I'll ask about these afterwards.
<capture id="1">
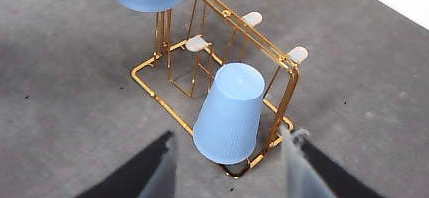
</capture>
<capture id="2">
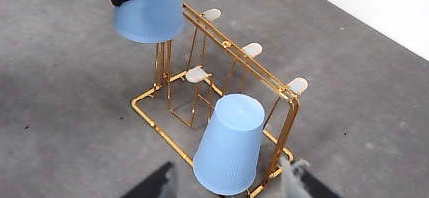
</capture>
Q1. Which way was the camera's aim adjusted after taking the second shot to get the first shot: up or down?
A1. down

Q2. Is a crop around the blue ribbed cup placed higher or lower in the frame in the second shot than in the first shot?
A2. lower

